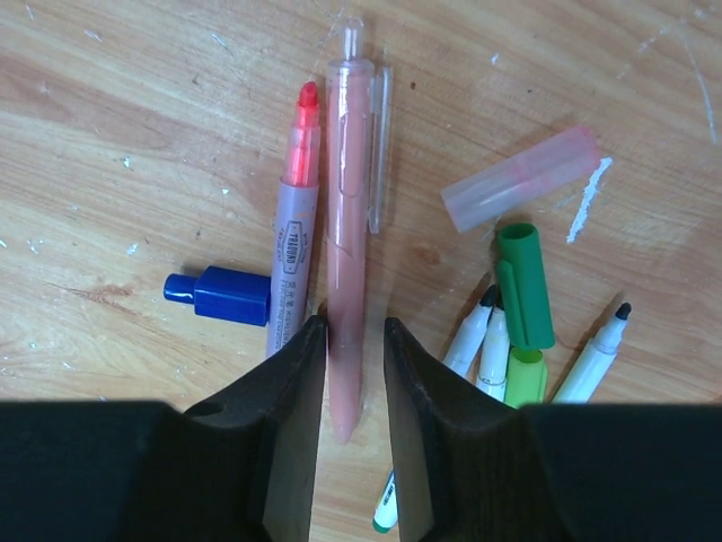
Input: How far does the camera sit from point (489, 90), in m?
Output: about 0.110 meters
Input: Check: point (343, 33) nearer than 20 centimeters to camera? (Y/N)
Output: Y
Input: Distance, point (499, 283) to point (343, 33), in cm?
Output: about 8.4 centimeters
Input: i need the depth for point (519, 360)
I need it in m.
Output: about 0.143 meters
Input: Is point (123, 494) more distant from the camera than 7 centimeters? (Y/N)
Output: N
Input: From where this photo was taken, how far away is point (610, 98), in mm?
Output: about 109 millimeters
